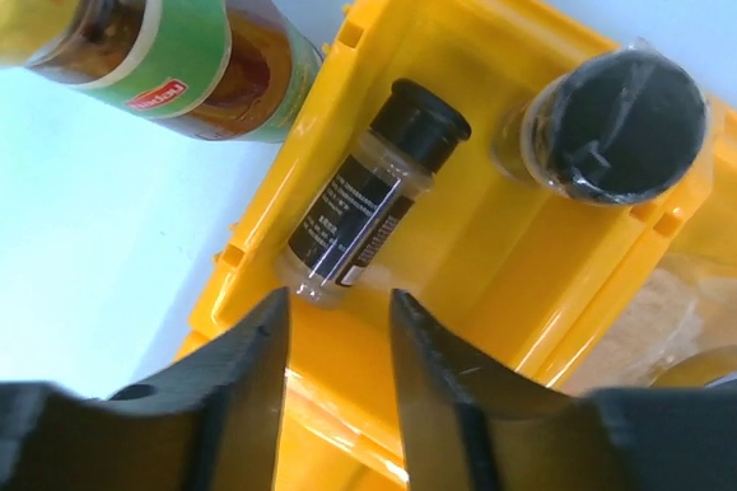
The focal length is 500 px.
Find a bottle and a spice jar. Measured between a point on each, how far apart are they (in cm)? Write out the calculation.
Bottle: at (395, 157), depth ≈ 20.2 cm
Spice jar: at (612, 134), depth ≈ 13.3 cm
Offset across the image ≈ 5.2 cm
Depth offset = 20.2 - 13.3 = 6.9 cm
Total distance = sqrt(offset across the image^2 + depth offset^2) = sqrt(5.2^2 + 6.9^2) = 8.6 cm
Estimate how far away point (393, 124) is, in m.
0.203
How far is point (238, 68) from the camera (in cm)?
13.7
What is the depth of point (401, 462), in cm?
19.0
